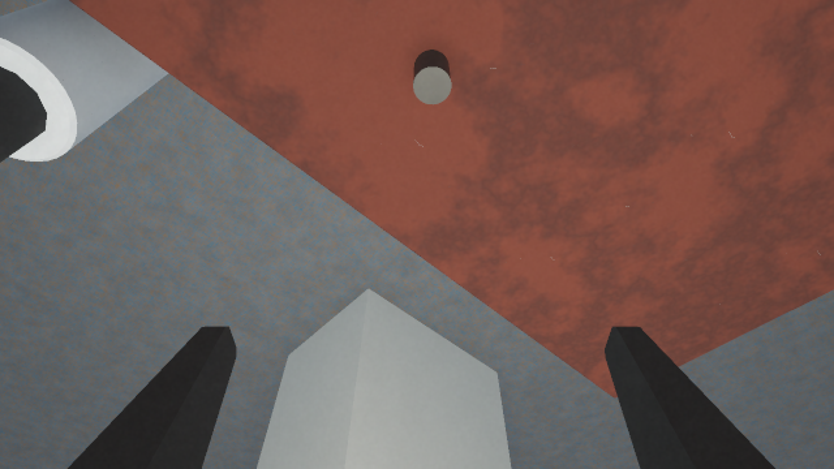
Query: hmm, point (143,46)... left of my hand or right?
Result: left
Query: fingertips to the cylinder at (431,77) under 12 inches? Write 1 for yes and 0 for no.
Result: 1
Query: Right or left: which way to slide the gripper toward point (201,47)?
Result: left
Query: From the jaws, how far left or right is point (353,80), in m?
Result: left 0.045 meters
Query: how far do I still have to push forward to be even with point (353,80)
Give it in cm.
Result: 24.1 centimeters
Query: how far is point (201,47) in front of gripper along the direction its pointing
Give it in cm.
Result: 24.1 centimeters
